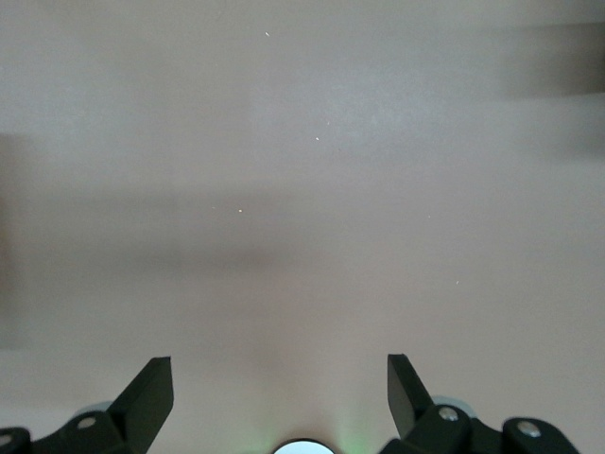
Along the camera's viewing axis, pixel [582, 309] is 63.4 centimetres out.
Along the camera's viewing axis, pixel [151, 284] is 64.7 centimetres out.
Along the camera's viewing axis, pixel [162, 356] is 68.0 centimetres out.
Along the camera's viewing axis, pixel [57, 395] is 70.8 centimetres out.
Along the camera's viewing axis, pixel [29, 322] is 67.3 centimetres out.
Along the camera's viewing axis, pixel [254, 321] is 65.8 centimetres out.
